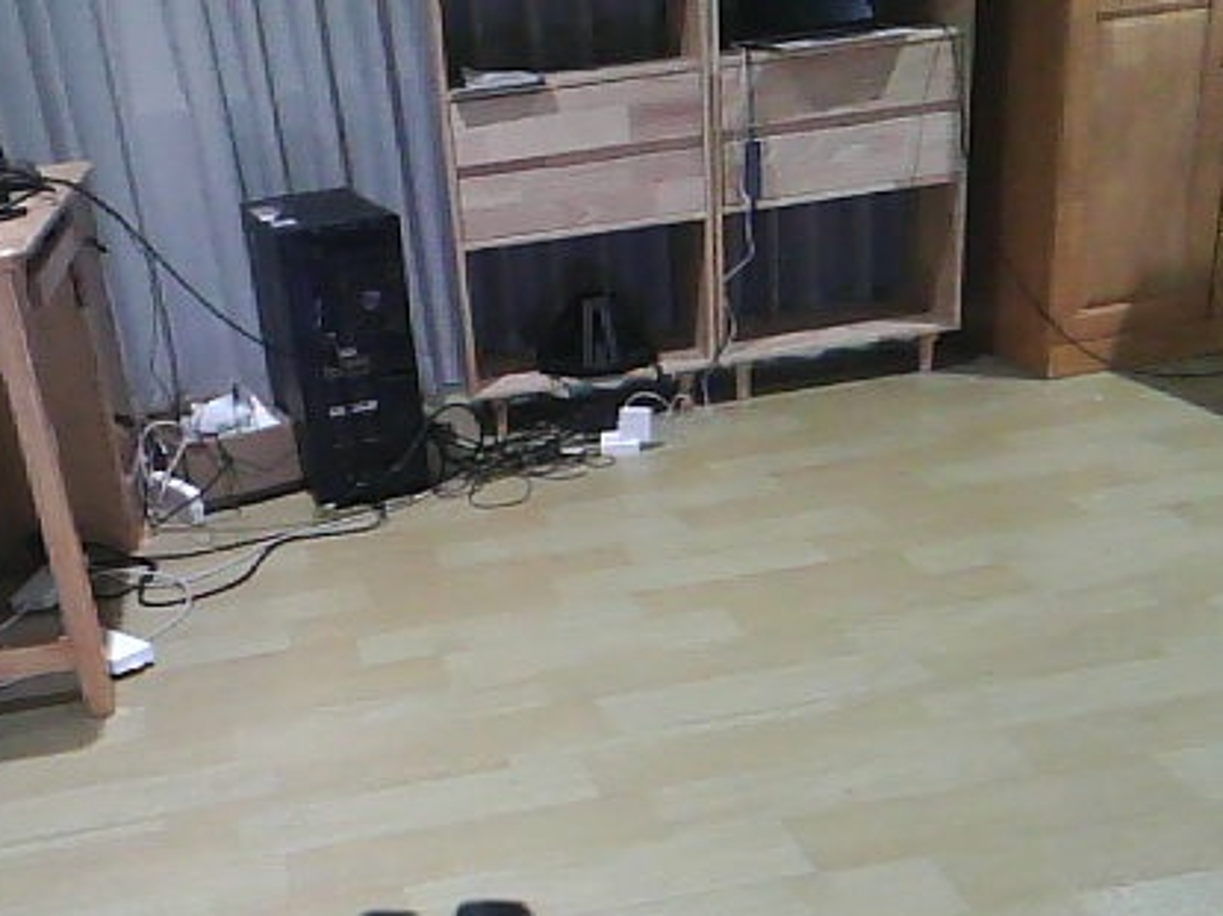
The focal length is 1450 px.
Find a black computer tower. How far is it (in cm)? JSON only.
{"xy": [328, 248], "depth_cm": 288.0}
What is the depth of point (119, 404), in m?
3.04
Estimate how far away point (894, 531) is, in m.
2.63
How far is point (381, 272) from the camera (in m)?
2.93
